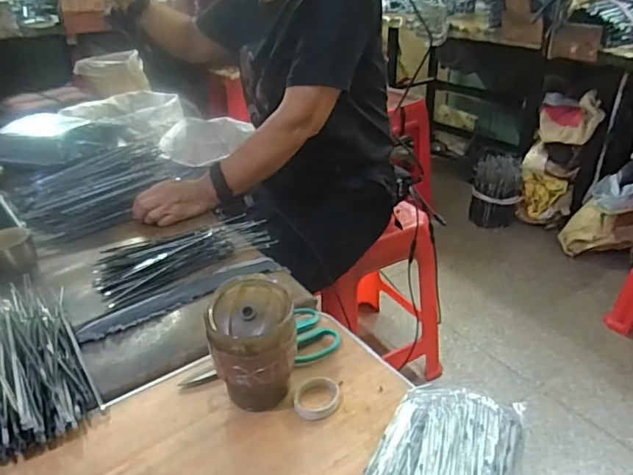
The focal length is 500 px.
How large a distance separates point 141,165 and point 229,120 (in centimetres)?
69.7

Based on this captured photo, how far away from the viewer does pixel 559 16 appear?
164.6cm

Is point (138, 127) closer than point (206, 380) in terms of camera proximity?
No

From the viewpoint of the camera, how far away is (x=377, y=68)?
0.966 metres

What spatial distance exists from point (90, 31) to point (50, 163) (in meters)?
1.819

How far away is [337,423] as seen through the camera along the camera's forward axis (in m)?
0.496

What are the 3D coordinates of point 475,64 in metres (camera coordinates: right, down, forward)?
(0.793, -0.865, 2.517)

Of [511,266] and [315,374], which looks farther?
[511,266]

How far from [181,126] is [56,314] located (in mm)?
1013

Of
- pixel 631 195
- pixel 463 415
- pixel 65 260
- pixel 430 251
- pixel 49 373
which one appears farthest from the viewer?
pixel 631 195

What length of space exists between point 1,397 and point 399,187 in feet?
2.763

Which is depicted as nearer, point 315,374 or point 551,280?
point 315,374

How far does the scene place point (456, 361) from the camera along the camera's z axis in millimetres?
1432

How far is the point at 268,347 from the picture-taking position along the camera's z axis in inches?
18.25

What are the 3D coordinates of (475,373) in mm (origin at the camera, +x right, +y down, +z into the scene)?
(438, 376, 1391)

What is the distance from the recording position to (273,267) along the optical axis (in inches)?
28.31

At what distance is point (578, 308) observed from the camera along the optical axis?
162.4 centimetres

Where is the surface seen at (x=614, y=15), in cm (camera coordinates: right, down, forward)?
(93.7, -69.8, 158.6)

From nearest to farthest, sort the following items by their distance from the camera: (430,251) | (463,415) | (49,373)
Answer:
1. (463,415)
2. (49,373)
3. (430,251)

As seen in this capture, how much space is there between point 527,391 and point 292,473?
3.459 ft

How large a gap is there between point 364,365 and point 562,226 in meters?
1.735

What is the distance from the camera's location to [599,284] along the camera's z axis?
5.686 ft

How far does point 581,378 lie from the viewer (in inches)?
54.00
